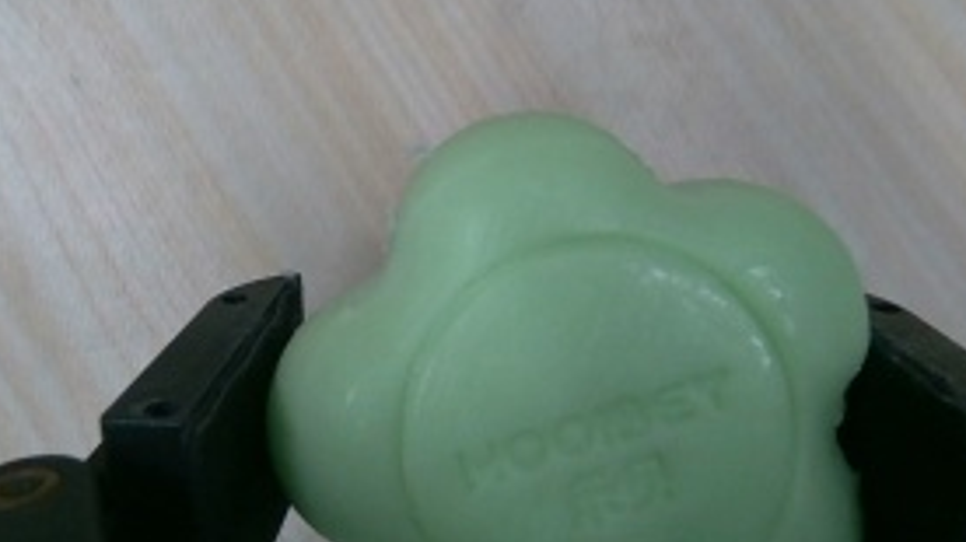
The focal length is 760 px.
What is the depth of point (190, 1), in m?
0.124
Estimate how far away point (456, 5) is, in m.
0.126
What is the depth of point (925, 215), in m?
0.130
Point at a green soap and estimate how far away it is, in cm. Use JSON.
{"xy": [558, 403], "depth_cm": 6.8}
